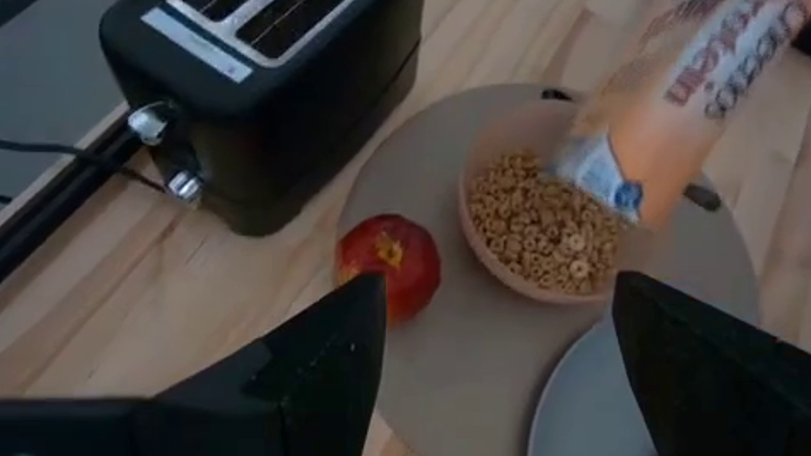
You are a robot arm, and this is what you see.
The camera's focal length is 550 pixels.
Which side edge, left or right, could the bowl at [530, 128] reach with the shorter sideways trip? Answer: right
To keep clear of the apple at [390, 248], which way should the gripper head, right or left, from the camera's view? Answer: right
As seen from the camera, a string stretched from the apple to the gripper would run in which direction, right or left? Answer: right
